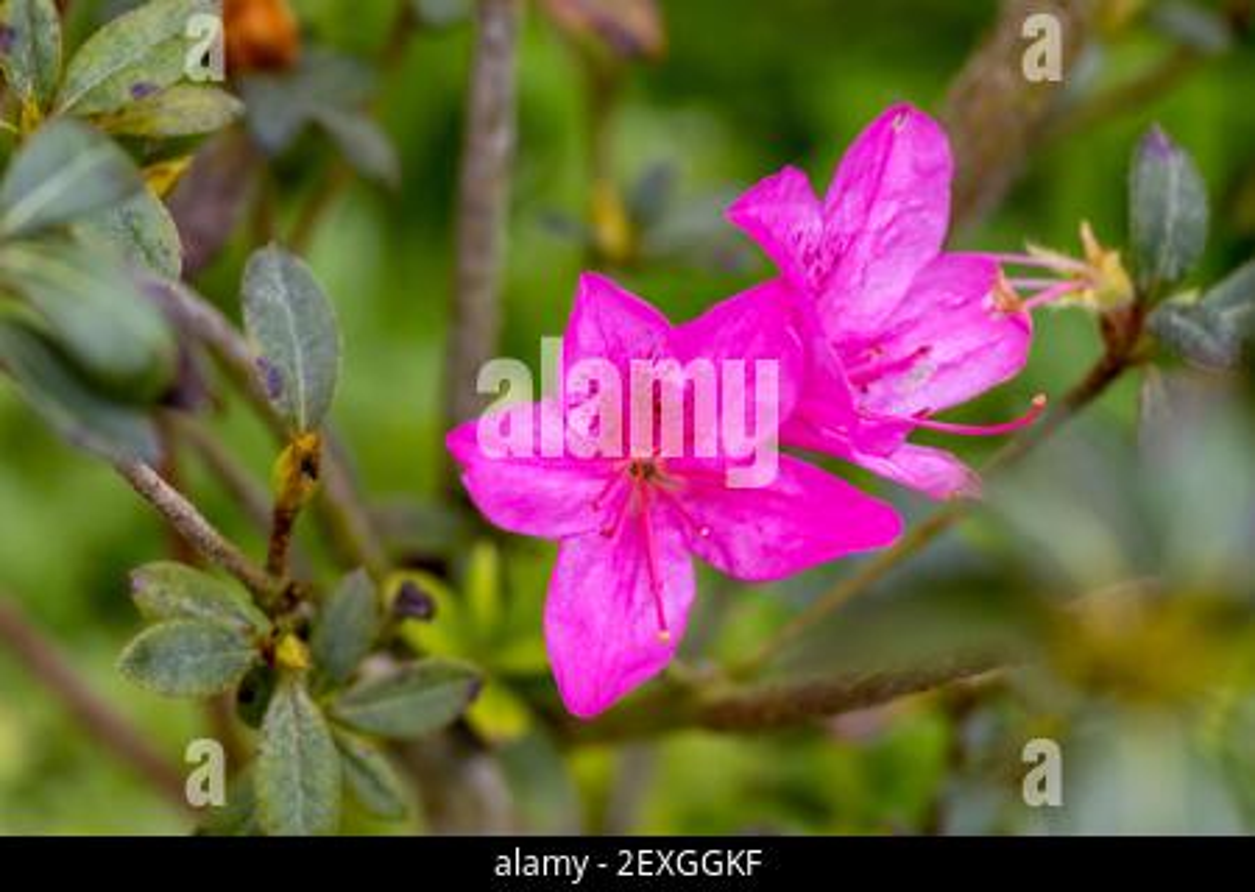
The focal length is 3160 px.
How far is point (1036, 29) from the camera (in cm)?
38.2
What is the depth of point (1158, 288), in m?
0.358
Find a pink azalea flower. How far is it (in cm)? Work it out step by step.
Location: (659, 500)
Edge pixels: (559, 689), (776, 288)
Size in pixels = sqrt((776 - 559)**2 + (689 - 288)**2) = 456 px
Physical size ~ 4.9 cm
Depth = focal length * physical size / size in pixels = 3160 * 4.9 / 456 = 34.0 cm
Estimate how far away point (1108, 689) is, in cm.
30.5
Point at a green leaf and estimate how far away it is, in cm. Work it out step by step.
Location: (291, 335)
Edge pixels: (271, 246), (313, 427)
Size in pixels = sqrt((313 - 271)**2 + (427 - 246)**2) = 186 px
Physical size ~ 2.0 cm
Depth = focal length * physical size / size in pixels = 3160 * 2.0 / 186 = 34.0 cm
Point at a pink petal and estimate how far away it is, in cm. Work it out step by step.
Location: (885, 216)
Edge pixels: (849, 330), (916, 110)
Size in pixels = sqrt((916 - 849)**2 + (330 - 110)**2) = 230 px
Physical size ~ 2.5 cm
Depth = focal length * physical size / size in pixels = 3160 * 2.5 / 230 = 34.3 cm
